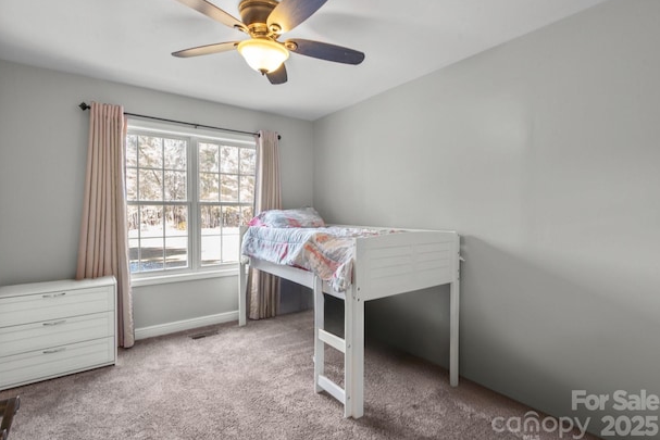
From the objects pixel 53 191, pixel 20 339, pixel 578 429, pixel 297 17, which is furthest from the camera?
pixel 53 191

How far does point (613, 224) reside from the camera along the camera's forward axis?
1772 mm

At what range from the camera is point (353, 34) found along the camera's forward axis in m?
2.17

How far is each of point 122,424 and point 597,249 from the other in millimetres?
2868

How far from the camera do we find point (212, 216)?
3.66 m

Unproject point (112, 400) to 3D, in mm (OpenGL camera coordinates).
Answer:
(-1406, -1169, -2194)

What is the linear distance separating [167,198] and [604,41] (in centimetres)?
358

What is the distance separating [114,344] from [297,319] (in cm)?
172

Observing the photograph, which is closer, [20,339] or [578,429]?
[578,429]

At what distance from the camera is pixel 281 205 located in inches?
155

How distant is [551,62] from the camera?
200cm

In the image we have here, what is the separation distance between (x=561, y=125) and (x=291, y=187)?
2.81m

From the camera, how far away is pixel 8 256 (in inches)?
103

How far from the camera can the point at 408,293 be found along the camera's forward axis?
2.94 m

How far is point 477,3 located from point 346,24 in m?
0.74

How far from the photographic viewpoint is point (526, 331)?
2136 millimetres

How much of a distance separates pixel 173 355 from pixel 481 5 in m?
3.33

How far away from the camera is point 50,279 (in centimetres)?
280

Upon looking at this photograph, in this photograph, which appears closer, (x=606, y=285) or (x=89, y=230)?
(x=606, y=285)

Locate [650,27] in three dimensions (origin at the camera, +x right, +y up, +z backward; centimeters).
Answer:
(159, 95, -165)

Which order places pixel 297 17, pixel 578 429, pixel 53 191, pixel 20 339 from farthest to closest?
1. pixel 53 191
2. pixel 20 339
3. pixel 578 429
4. pixel 297 17

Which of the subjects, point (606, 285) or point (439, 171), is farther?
point (439, 171)

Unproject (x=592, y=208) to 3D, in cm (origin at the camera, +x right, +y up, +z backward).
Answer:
(146, 7, -185)
